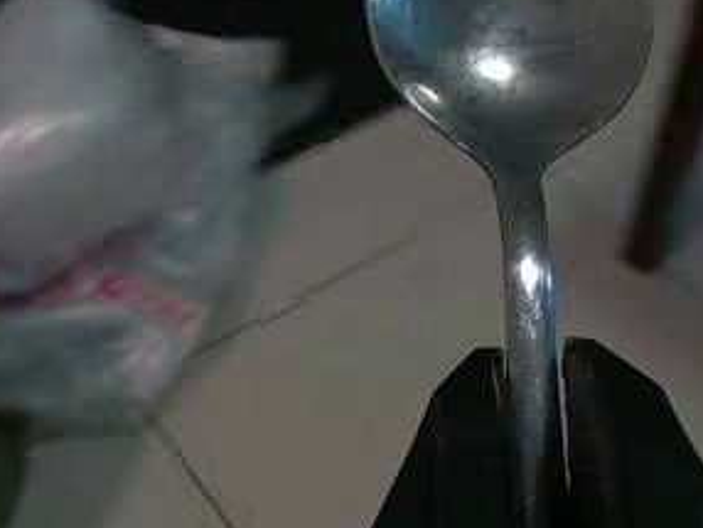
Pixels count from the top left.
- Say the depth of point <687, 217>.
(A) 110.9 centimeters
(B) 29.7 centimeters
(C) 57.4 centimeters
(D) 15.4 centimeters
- (A) 110.9 centimeters
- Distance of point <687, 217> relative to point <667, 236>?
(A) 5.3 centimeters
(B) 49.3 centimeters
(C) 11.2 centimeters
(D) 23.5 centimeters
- (C) 11.2 centimeters
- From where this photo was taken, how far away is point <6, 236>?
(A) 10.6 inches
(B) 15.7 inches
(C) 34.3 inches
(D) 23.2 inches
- (C) 34.3 inches
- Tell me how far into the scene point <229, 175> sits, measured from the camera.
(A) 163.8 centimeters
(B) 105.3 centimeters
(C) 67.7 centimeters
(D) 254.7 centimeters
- (B) 105.3 centimeters
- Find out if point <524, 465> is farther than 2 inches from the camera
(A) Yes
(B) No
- (A) Yes
